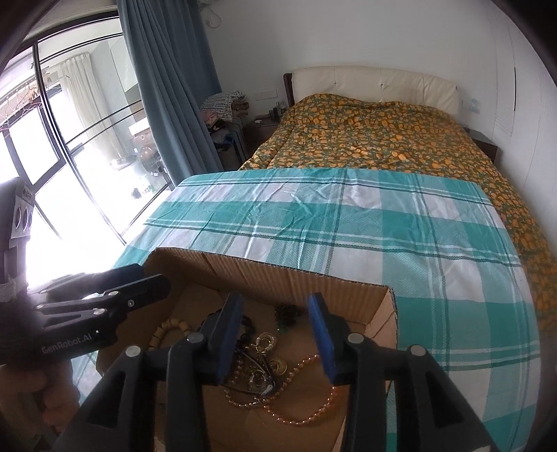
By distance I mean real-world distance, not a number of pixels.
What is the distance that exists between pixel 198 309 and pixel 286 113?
1.953 meters

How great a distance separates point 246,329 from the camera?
0.816ft

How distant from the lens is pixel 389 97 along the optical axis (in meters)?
1.377

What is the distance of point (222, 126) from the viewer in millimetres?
1875

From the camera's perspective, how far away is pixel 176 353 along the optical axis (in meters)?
0.064

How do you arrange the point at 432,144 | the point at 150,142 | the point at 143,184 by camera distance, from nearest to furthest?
the point at 432,144 < the point at 150,142 < the point at 143,184

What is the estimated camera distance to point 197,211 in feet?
1.568

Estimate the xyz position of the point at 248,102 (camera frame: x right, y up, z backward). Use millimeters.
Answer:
(-295, 1566, -2036)

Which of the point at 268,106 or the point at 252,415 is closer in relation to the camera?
the point at 252,415

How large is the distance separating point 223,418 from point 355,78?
2.191 m

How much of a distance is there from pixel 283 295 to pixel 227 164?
2060 mm

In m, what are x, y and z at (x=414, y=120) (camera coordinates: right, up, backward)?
(1.144, 0.987, -1.269)

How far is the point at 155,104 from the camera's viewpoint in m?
1.176

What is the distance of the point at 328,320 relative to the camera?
92mm

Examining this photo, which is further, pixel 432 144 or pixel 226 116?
pixel 226 116

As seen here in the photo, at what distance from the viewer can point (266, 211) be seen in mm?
414

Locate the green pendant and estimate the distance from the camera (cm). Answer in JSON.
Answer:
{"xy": [287, 314], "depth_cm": 24.8}

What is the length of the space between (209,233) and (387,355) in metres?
0.387
